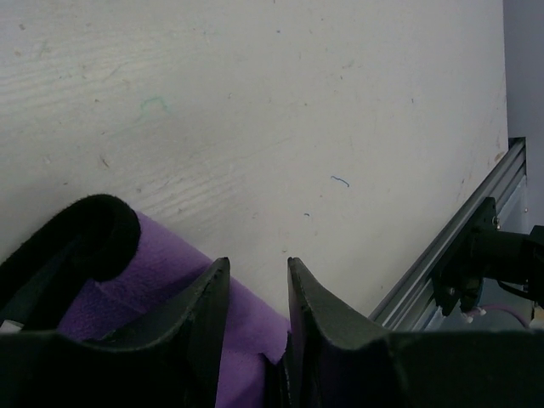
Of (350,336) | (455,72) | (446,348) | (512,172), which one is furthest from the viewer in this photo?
(512,172)

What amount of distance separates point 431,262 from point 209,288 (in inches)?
13.34

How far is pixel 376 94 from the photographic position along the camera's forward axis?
0.928ft

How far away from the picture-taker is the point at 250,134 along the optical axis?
0.653ft

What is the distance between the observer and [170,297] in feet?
0.466

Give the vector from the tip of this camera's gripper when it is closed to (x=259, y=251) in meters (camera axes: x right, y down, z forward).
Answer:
(-0.003, 0.004, 0.064)

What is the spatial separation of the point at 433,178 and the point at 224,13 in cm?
29.0

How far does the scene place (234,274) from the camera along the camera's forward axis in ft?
0.656

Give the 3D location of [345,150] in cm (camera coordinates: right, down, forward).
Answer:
(5.4, -4.5, 26.1)

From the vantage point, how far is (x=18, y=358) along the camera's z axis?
0.103 ft

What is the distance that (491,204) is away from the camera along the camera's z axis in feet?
1.562

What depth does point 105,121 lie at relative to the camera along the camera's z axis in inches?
5.76

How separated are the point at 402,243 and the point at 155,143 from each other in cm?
26.5

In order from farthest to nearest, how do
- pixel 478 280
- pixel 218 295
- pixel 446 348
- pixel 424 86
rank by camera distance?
1. pixel 478 280
2. pixel 424 86
3. pixel 218 295
4. pixel 446 348

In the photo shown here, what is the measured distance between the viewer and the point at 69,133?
13.7 centimetres

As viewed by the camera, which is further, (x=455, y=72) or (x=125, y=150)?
(x=455, y=72)

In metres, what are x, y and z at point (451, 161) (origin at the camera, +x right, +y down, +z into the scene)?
(0.213, -0.055, 0.403)

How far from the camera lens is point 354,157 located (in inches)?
10.65

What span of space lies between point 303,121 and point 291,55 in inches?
1.68

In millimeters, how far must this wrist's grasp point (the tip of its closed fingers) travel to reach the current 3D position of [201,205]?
53

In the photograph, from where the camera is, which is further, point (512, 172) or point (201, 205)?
point (512, 172)

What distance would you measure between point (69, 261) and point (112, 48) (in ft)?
0.308

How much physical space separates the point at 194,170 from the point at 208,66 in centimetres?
5.6

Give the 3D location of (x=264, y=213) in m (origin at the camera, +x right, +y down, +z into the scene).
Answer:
(-0.008, 0.004, 0.212)

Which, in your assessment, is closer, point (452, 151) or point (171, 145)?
point (171, 145)

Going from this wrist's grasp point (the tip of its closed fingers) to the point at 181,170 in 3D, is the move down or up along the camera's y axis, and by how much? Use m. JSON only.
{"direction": "up", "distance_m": 0.043}

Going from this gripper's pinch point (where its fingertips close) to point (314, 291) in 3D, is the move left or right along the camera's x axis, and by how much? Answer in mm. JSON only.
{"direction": "right", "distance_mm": 19}
